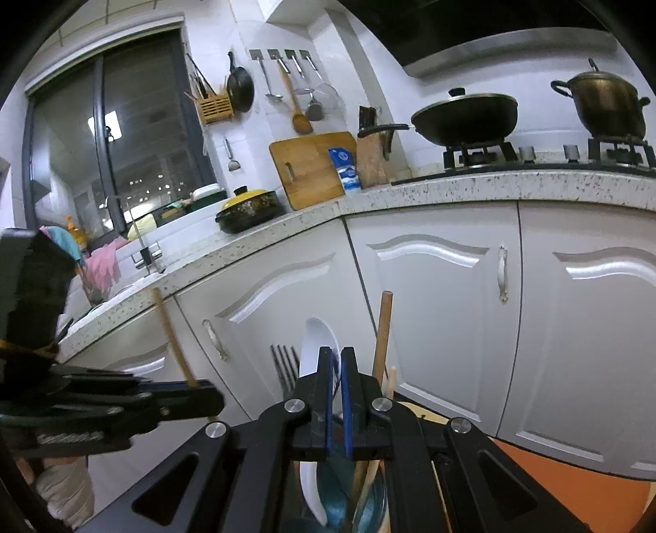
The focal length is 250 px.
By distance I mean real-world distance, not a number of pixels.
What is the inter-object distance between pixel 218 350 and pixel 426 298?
49.2 cm

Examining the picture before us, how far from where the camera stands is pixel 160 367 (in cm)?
44.6

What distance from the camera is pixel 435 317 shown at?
0.58 meters

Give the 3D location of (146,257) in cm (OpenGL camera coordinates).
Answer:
(-65.7, 12.1, -73.1)

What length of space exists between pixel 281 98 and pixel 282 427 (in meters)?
1.09

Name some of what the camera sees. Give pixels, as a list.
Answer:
- ladle [315,349]
- wooden handle [383,332]
- fork [283,361]
- cup [340,504]

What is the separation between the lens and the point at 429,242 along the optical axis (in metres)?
0.50

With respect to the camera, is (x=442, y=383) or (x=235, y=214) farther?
(x=235, y=214)

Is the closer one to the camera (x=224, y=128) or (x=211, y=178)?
(x=224, y=128)

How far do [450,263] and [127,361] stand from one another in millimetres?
717

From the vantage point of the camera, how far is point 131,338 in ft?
1.31

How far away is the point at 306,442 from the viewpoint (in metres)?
0.07

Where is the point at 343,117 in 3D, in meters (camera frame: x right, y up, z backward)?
(0.063, 0.796, -0.965)

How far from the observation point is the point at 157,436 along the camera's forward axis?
43.6 cm

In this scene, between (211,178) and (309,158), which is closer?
(309,158)

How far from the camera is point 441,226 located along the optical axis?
453 mm

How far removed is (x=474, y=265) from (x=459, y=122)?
0.36 meters

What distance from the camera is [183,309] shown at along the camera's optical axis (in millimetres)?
467
